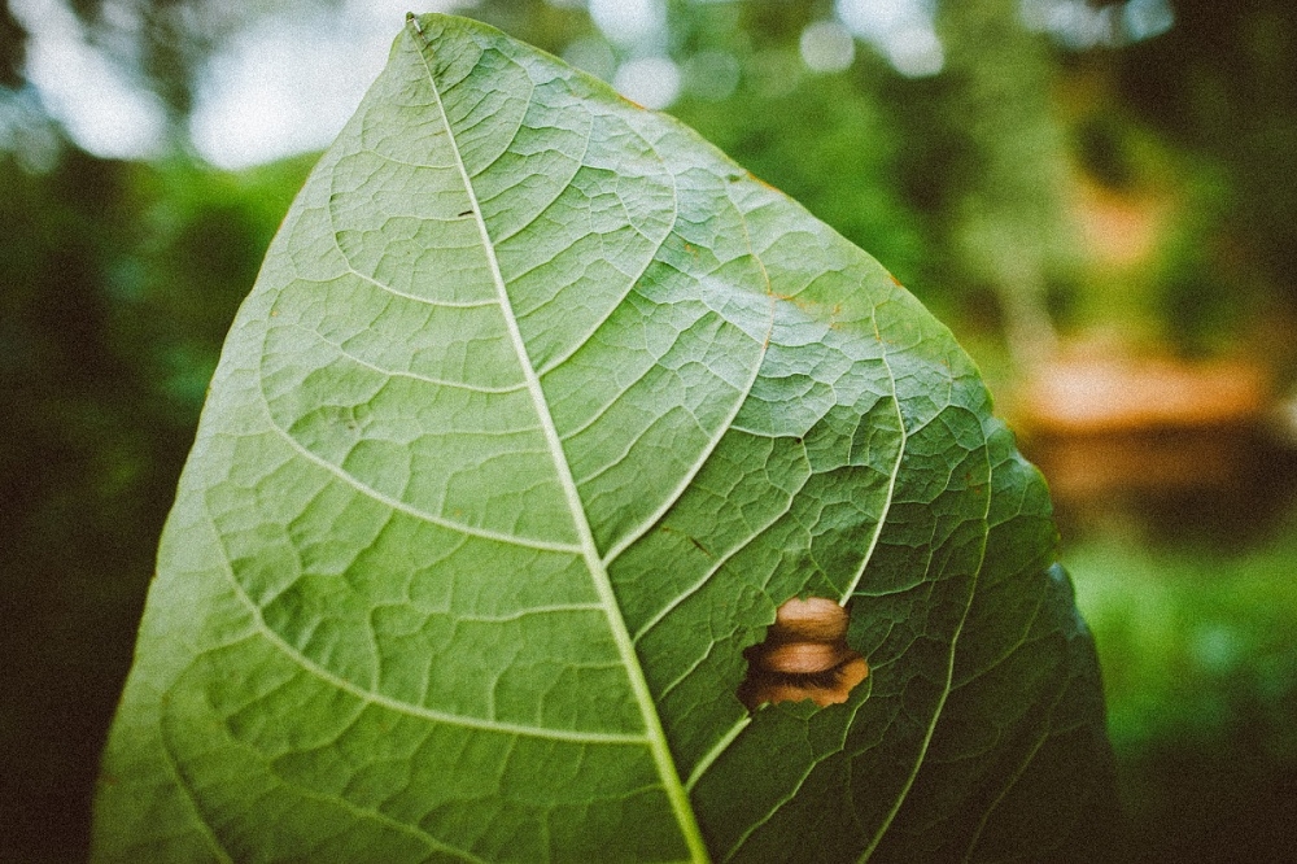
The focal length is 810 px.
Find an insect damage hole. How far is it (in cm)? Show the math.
Position in the image: (803, 657)
Edge pixels: (739, 699), (850, 619)
Size in the image = sqrt((850 - 739)^2 + (699 - 619)^2) = 137 px
Real size: about 1.3 cm
Distance = focal length * real size / size in the image = 810 * 1.3 / 137 = 7.7 cm
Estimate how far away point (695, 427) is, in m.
0.08
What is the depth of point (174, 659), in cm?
7.5
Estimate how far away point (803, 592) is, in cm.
7.8
